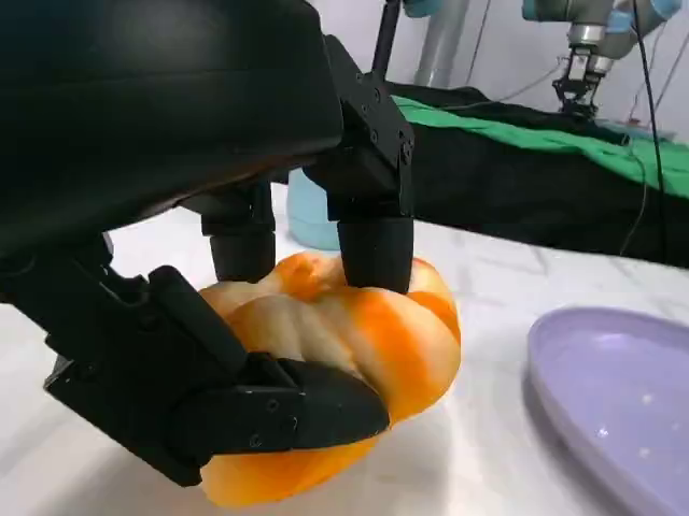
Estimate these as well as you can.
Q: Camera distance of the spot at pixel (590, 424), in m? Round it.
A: Roughly 0.22 m.
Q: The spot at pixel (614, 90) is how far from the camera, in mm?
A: Roughly 1700 mm.
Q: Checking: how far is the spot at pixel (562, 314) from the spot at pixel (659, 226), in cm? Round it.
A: Roughly 53 cm.
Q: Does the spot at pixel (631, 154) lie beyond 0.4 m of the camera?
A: Yes.
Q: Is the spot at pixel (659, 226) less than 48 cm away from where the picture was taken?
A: No.
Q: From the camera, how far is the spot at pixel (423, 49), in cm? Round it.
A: Roughly 144 cm.
